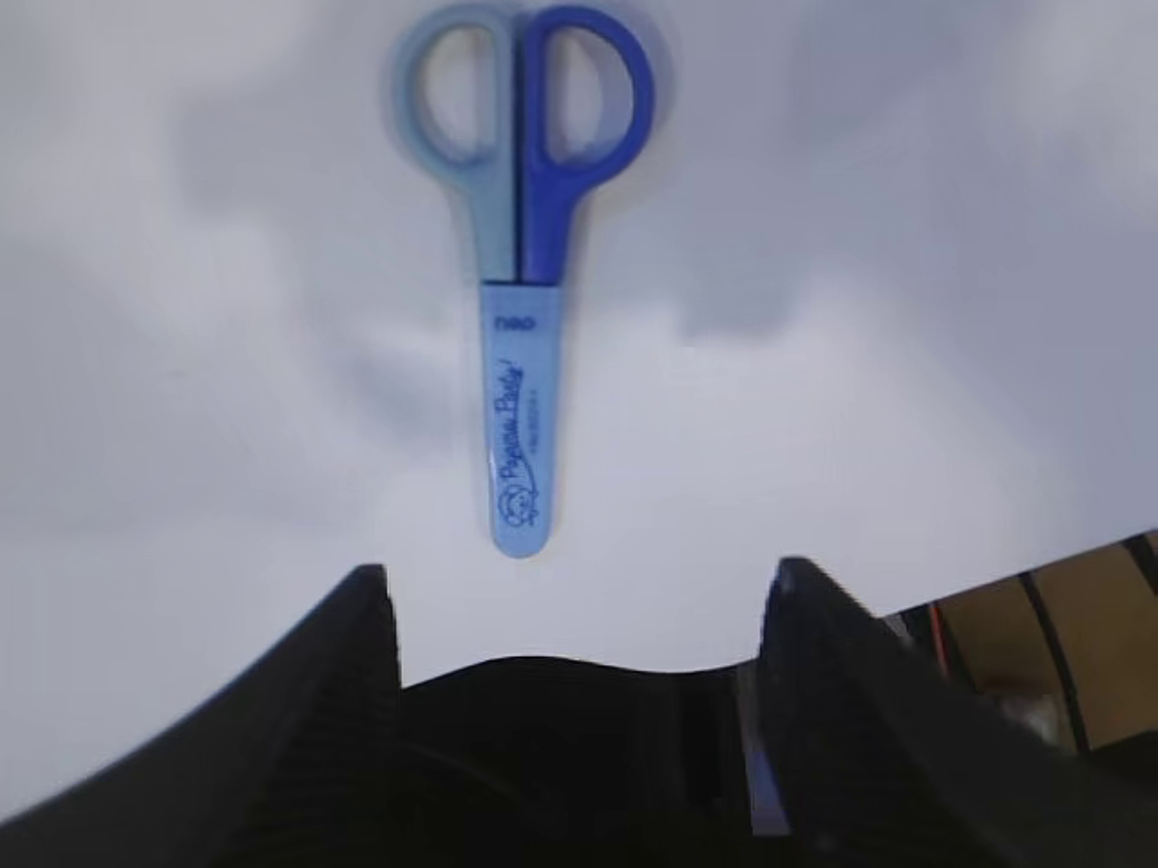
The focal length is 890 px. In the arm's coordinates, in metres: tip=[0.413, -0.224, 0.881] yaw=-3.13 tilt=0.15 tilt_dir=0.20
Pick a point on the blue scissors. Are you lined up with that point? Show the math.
Blue scissors: pixel (527, 272)
Where the gripper would land: (625, 342)
Offset right in the picture ~ -0.021 m
Offset up in the picture ~ 0.017 m
Picture right, in the arm's axes = (cos(yaw), sin(yaw)) = (cos(-3.13), sin(-3.13)) = (-1.000, -0.012)
Picture up, in the arm's axes = (-sin(yaw), cos(yaw)) = (0.012, -1.000)
Move = offset right * picture right + offset up * picture up = -0.021 * (-1.000, -0.012) + 0.017 * (0.012, -1.000) = (0.021, -0.017) m
Goal = tip + move = (0.413, -0.224) + (0.021, -0.017) = (0.434, -0.241) m
Length of the move = sqrt(0.021**2 + (-0.017)**2) = 0.027 m
Lined up (within 0.02 m)? 0.027 >= 0.02, so no
